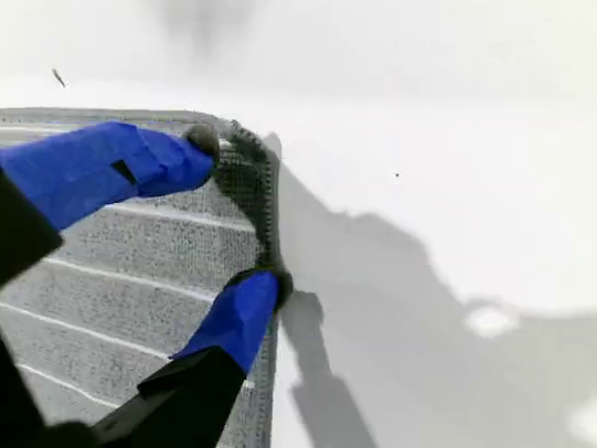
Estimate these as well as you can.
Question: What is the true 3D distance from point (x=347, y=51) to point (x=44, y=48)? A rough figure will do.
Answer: 5 inches

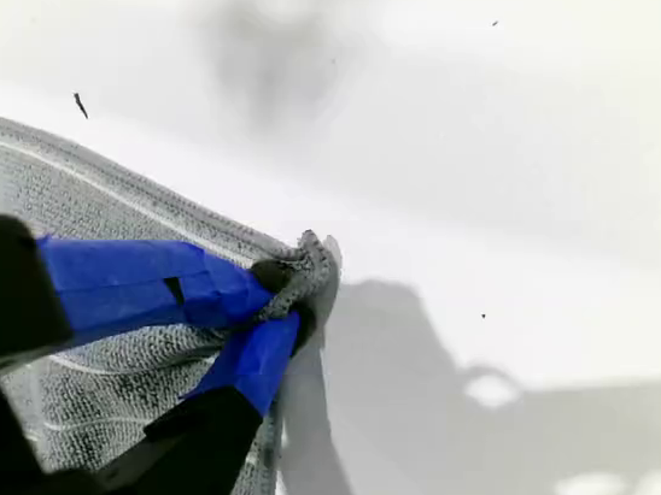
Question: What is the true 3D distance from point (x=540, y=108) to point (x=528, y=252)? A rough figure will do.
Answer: 1 inch

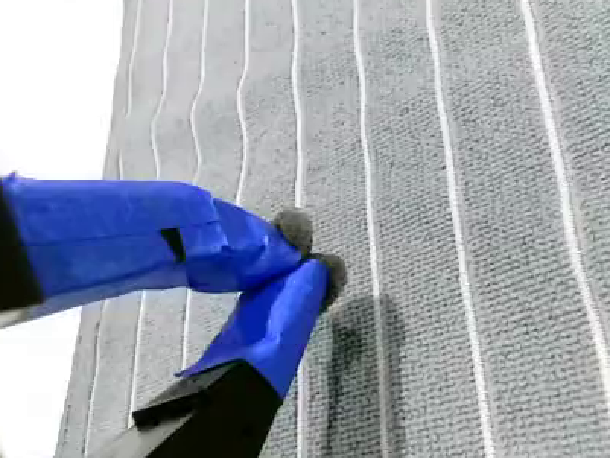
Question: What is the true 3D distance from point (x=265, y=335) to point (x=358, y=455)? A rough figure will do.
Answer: 2 inches

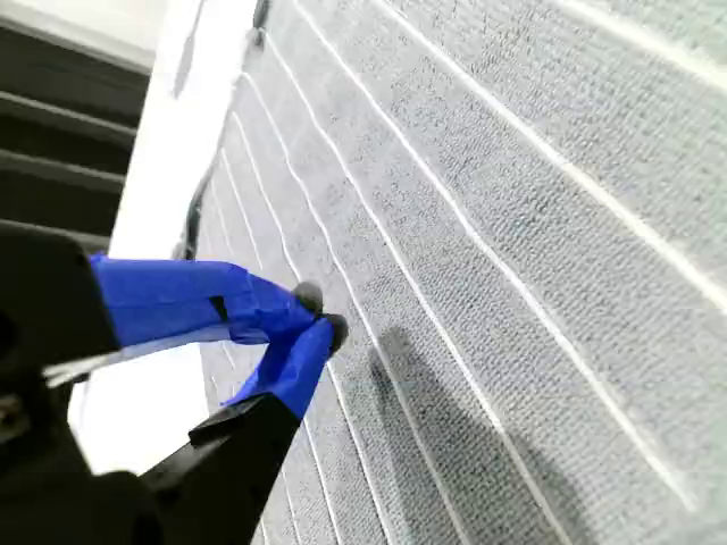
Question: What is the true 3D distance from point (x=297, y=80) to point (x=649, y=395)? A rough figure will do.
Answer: 8 inches

